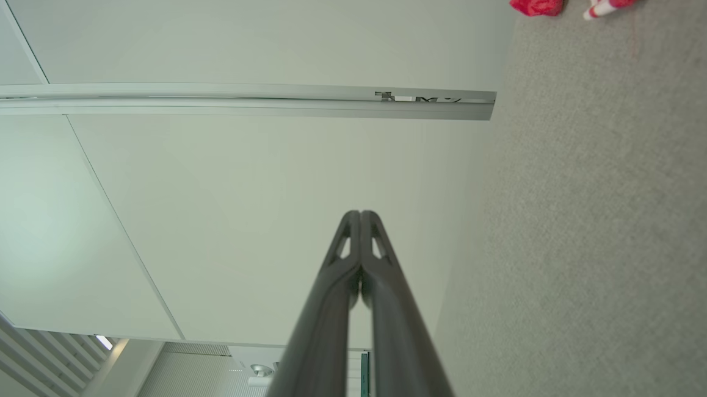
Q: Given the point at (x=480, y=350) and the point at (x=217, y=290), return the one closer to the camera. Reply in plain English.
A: The point at (x=480, y=350), I think.
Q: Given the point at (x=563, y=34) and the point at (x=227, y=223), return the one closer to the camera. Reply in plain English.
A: The point at (x=563, y=34), I think.
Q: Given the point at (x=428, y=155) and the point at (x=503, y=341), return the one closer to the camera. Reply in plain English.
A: The point at (x=503, y=341), I think.
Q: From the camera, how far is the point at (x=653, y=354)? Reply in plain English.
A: Roughly 0.136 m from the viewpoint.
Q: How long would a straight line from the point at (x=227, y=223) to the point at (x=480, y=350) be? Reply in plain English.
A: About 0.777 m.
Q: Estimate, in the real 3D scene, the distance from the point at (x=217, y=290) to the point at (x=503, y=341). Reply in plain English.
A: ~1.053 m
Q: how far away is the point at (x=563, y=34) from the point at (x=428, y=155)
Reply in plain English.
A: Approximately 0.519 m.
